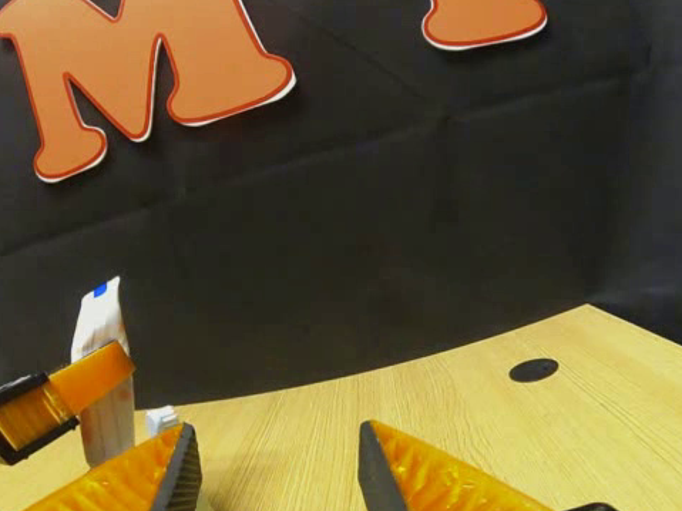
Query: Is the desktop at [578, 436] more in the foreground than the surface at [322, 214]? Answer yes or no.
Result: yes
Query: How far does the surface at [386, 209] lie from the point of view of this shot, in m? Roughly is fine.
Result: 0.53 m
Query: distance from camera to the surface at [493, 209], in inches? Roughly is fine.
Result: 20 in
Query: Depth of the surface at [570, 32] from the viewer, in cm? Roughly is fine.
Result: 44 cm
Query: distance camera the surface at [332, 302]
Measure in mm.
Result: 570 mm
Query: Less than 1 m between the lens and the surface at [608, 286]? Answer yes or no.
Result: yes
